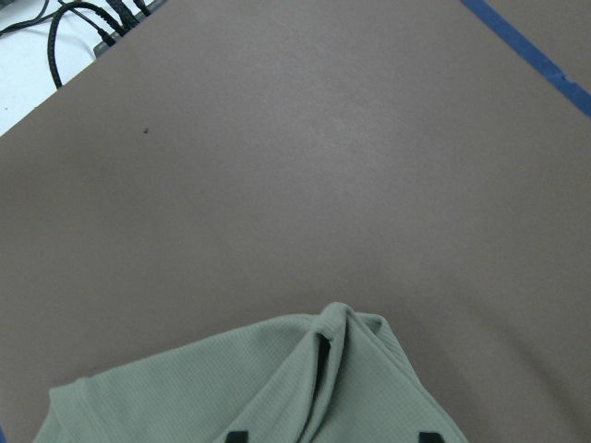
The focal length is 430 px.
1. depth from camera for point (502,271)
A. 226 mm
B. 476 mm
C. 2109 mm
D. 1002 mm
A
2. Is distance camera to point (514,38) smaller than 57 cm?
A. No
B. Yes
B
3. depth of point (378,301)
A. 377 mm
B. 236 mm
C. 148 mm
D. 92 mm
B
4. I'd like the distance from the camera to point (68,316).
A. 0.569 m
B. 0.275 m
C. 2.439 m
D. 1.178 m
B
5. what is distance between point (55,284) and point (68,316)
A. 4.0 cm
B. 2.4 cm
B
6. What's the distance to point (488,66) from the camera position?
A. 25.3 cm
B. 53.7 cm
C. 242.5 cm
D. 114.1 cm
A
